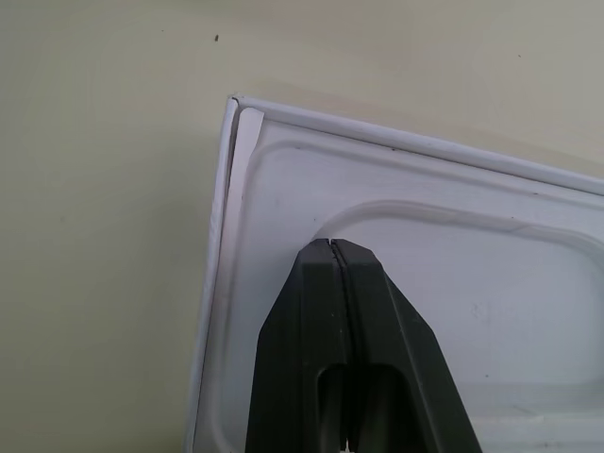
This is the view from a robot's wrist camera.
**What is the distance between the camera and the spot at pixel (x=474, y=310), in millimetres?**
Somewhere near 111 mm.

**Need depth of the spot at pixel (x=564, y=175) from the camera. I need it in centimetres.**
I'd say 12 cm.

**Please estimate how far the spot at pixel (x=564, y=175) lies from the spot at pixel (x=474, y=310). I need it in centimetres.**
I'd say 5 cm.

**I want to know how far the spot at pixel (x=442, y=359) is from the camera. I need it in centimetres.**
Approximately 6 cm.

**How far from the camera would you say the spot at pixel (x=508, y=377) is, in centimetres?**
11 cm or so.

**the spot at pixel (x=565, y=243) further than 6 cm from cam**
yep

